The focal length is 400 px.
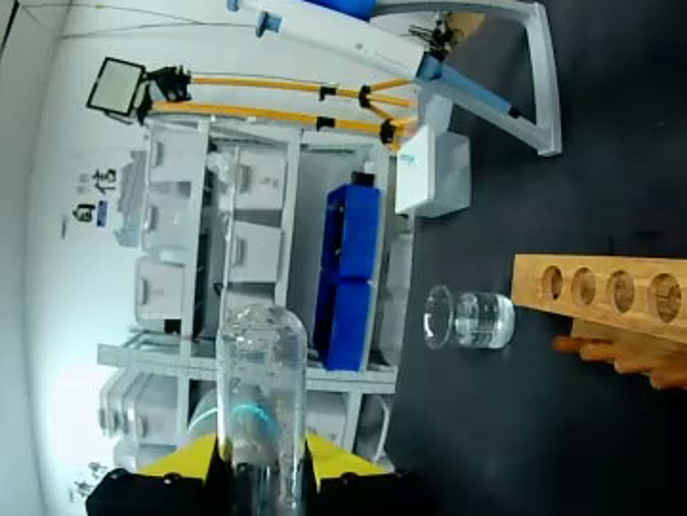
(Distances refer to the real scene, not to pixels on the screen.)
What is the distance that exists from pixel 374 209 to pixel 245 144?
0.83m

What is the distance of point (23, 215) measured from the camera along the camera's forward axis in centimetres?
196.0

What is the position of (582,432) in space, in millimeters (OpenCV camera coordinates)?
(201, 131, 261)

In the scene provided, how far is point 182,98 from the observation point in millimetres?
1884

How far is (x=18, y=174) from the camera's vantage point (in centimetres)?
184.0

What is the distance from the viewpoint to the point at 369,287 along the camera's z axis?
179.8cm

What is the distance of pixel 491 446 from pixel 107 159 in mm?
2475

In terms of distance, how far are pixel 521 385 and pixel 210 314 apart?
2008 millimetres

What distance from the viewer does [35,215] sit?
201.8 cm

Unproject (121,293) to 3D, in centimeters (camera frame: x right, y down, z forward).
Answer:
(-132.5, 19.9, 214.9)

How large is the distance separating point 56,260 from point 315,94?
1.91 m

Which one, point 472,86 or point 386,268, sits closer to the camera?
point 472,86

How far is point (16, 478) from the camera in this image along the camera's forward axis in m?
1.75

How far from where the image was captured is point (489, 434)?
1.300 feet

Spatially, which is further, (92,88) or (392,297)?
(392,297)

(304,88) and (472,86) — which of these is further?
(304,88)

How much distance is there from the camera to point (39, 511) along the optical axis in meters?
1.96

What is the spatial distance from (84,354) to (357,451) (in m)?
1.79

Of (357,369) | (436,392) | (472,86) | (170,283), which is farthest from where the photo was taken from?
(357,369)

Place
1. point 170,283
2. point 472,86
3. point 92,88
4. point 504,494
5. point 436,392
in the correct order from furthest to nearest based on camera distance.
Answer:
1. point 170,283
2. point 92,88
3. point 436,392
4. point 504,494
5. point 472,86

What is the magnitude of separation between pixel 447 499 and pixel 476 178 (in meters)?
0.41

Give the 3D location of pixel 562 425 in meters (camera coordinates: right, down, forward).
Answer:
(0.196, 0.135, 0.290)

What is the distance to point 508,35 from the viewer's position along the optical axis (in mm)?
407
